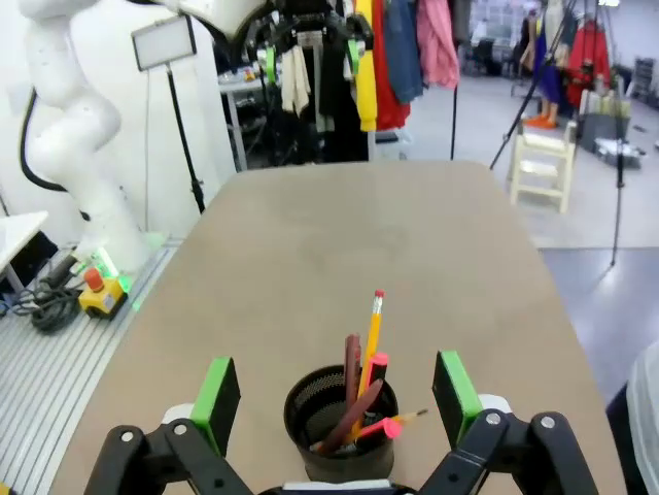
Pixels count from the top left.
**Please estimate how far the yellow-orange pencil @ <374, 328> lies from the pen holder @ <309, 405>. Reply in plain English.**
Approximately 93 mm.

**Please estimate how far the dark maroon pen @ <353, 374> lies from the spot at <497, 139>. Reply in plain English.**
Approximately 3709 mm.

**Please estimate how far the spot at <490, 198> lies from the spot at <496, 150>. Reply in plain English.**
Approximately 2915 mm.

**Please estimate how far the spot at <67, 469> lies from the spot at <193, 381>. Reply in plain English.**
Approximately 198 mm.

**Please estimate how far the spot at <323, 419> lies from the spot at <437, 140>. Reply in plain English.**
Approximately 3455 mm.

